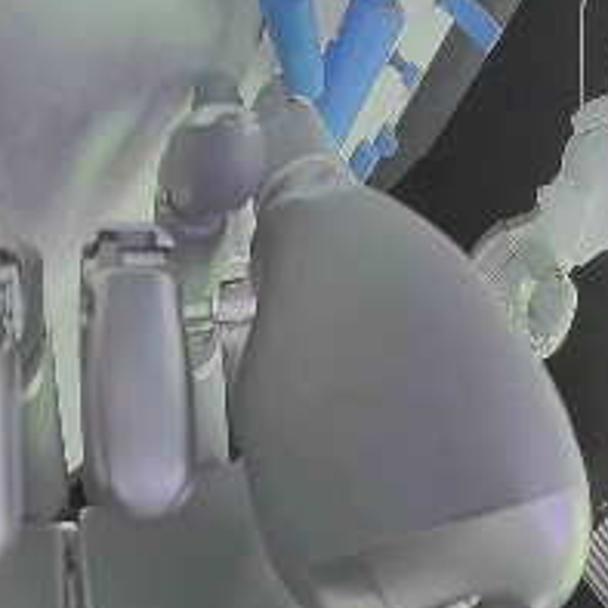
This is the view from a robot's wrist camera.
[INFO] lens-to-pixel (581, 591) distance: 99 centimetres.
[INFO] pixel (606, 344) depth: 84 centimetres.
[INFO] depth of pixel (26, 229): 11 centimetres.
[INFO] pixel (66, 171) depth estimate: 11 centimetres.
[INFO] pixel (97, 44) observed depth: 8 centimetres.
[INFO] distance camera to pixel (581, 248): 32 centimetres.
